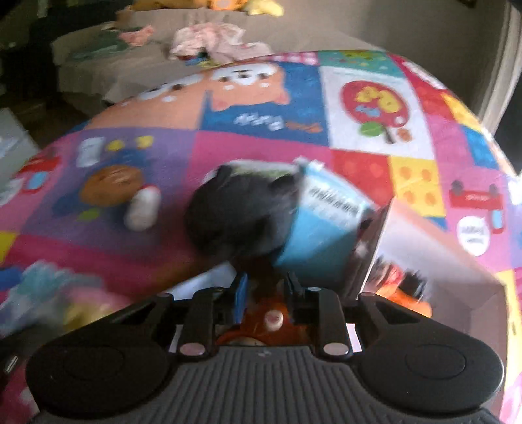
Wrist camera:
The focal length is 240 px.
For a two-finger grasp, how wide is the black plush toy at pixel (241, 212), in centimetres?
Maybe 8.5 cm.
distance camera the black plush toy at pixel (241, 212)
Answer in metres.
Roughly 0.176 m.
